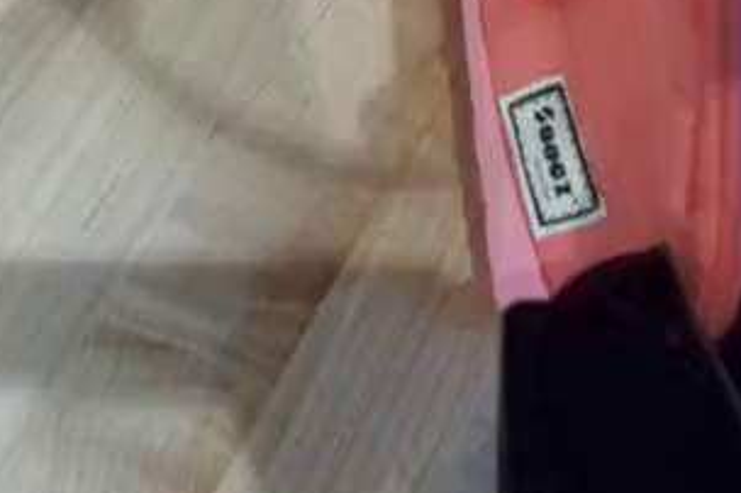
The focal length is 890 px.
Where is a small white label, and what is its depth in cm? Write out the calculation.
Position in the image: (564, 201)
Endpoints: (527, 89), (570, 227)
Span in pixels = √((570 − 527)² + (227 − 89)²) = 145 px
Physical span ≈ 3.4 cm
Distance = focal length × physical span ÷ span in pixels = 890 × 3.4 ÷ 145 = 20.9 cm
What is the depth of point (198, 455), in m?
0.220
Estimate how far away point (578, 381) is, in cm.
14.5
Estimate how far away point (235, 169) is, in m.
0.236
